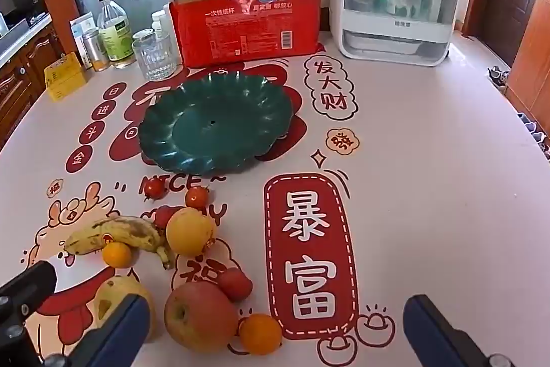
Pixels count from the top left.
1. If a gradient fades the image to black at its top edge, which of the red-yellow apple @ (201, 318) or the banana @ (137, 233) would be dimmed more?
the banana
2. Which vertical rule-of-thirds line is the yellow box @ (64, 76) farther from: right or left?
right
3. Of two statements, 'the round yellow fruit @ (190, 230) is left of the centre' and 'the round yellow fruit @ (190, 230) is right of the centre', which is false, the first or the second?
the second
